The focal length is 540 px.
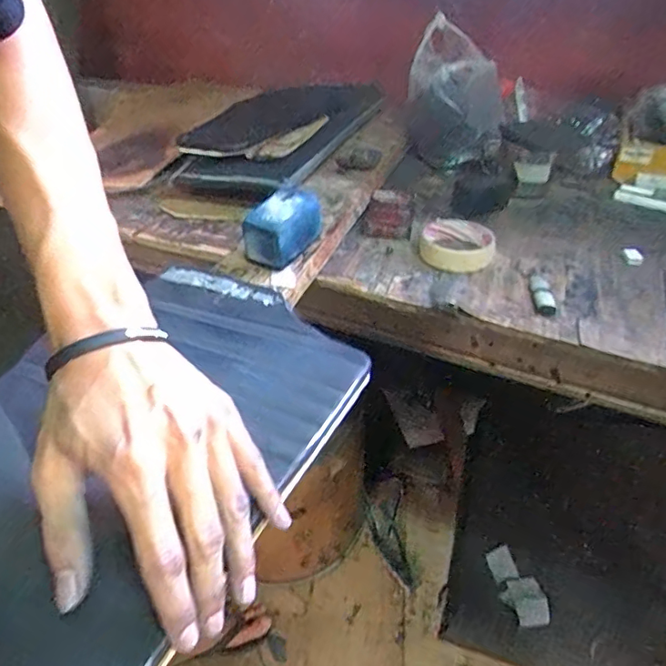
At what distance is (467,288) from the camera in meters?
0.572

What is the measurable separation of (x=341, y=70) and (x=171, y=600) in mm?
899

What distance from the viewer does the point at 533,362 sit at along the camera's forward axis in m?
0.551

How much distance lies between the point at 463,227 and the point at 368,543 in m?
0.837

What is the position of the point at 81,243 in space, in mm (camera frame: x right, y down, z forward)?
(-139, -49, 297)

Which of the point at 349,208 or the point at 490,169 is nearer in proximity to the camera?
the point at 349,208

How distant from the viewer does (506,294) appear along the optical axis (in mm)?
562

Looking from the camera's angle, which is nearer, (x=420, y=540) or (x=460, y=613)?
(x=460, y=613)

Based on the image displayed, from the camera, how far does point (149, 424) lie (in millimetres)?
260

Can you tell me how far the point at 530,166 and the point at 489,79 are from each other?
13.7 centimetres

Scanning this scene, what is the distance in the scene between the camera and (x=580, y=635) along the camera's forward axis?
40.64 inches

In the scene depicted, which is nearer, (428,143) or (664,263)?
(664,263)

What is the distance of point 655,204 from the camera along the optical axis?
72.8 cm

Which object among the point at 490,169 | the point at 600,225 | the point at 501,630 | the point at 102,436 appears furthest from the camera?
the point at 501,630

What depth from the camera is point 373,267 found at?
0.605 meters

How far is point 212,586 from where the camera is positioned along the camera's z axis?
263mm

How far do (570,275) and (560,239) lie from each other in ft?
0.325

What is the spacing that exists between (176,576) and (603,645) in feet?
3.516

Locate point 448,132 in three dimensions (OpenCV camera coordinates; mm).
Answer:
(173, -301, 809)

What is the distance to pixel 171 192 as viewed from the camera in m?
0.745

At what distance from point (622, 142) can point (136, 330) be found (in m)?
0.753

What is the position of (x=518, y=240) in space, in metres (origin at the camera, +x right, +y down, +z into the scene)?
(0.227, -0.113, 0.660)

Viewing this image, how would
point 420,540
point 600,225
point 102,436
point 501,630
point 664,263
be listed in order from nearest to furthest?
point 102,436
point 664,263
point 600,225
point 501,630
point 420,540
